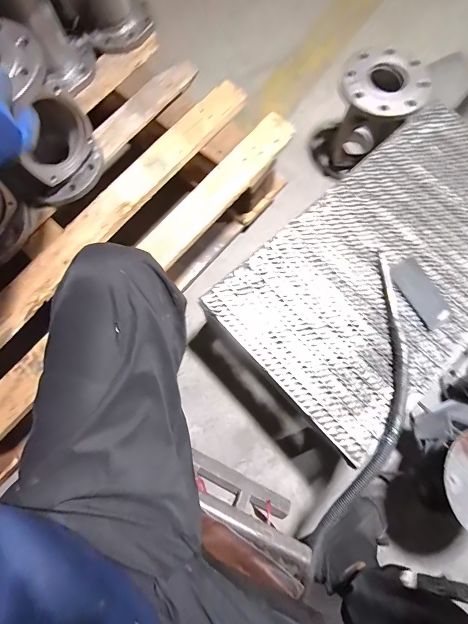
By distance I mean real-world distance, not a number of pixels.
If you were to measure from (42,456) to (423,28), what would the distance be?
136.1 centimetres

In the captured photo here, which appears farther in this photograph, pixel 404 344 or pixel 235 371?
pixel 235 371

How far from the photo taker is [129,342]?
0.329 m

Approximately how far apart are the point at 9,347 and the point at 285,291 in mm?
552

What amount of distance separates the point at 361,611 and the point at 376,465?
0.187 m

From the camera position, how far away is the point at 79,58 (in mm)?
684

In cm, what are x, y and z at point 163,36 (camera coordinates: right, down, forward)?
(-17.5, -68.4, 74.3)

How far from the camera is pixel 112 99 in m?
0.751

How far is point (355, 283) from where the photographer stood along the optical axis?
0.570 meters

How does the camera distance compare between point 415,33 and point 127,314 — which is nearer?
point 127,314

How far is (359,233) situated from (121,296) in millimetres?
483

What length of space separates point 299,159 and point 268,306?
20.87 inches

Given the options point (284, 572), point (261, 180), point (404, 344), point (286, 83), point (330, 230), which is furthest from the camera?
point (286, 83)

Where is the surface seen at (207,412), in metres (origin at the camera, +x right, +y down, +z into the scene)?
(-0.062, 0.233, 0.696)

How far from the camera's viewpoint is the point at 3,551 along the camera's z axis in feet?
0.636

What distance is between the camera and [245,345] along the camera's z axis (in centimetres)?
53.8

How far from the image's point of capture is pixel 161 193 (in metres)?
0.674

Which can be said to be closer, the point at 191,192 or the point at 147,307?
the point at 147,307

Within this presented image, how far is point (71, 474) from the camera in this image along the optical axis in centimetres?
30.9

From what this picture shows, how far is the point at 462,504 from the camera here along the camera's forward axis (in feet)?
1.475

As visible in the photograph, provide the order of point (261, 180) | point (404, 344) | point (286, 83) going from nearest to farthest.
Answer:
point (404, 344) → point (261, 180) → point (286, 83)

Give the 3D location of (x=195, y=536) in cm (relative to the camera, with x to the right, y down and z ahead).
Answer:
(-5.0, 29.1, 38.8)

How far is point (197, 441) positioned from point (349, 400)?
35.4 centimetres
